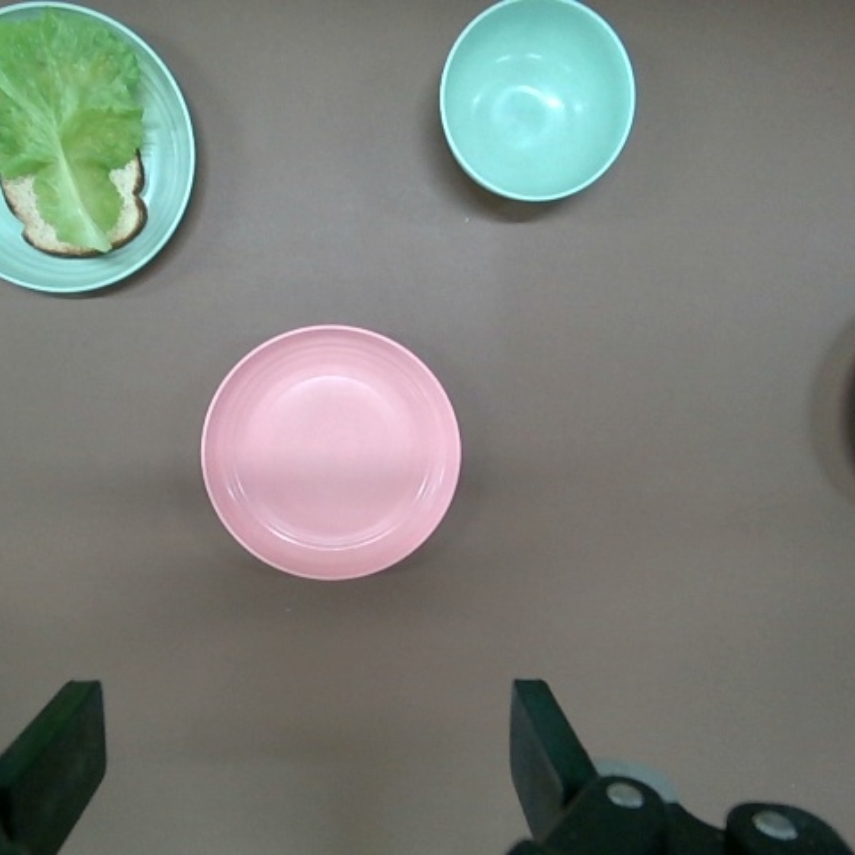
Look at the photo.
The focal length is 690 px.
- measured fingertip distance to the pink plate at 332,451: 39 cm
